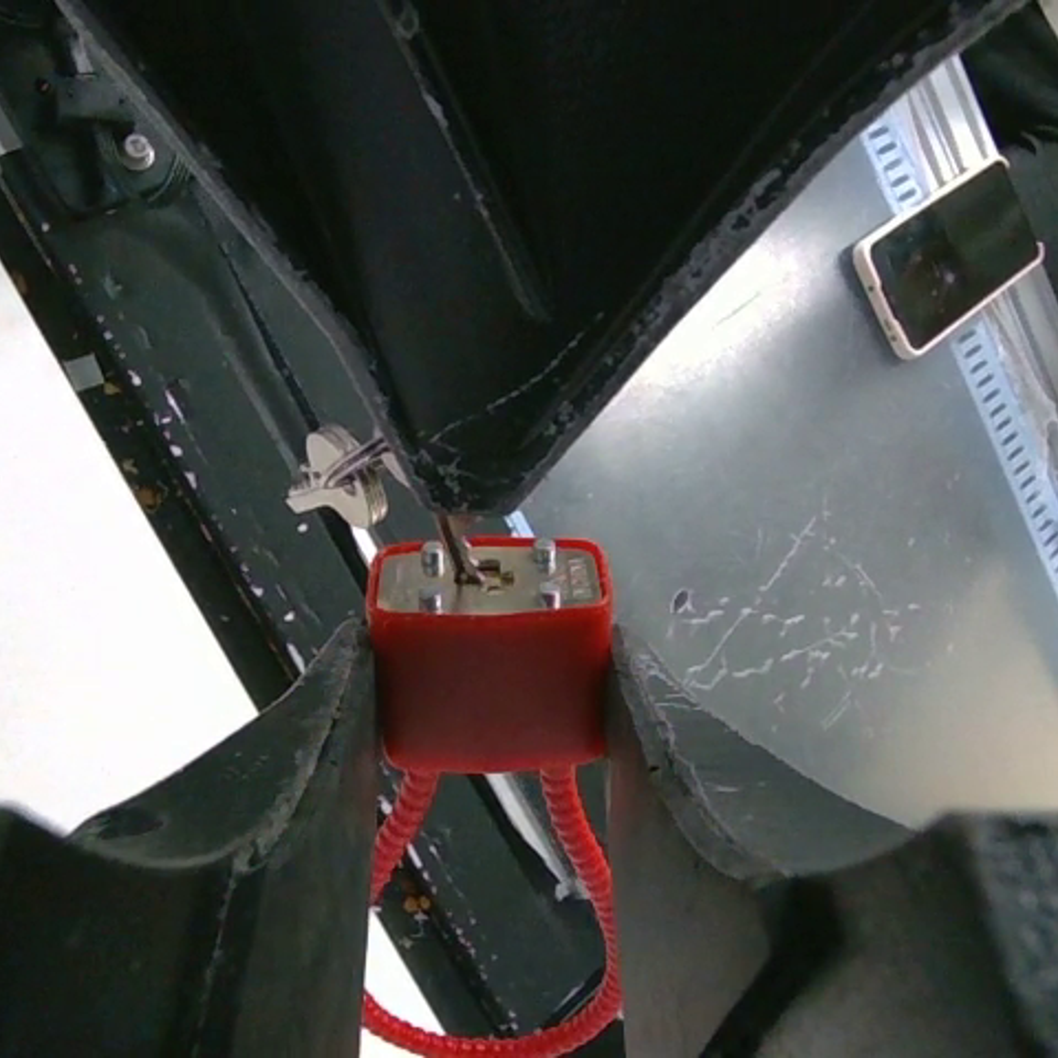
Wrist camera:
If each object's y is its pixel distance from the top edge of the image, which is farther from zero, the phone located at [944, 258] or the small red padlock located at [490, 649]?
the small red padlock
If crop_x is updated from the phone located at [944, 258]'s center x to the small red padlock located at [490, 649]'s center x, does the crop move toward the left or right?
left
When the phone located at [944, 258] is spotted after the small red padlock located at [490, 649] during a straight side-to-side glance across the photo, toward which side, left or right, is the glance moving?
right
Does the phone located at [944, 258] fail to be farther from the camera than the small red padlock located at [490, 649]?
no
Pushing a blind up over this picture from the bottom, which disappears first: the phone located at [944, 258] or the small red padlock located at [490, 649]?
the small red padlock
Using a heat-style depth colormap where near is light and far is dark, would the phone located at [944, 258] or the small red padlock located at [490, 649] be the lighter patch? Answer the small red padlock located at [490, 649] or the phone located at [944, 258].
the small red padlock
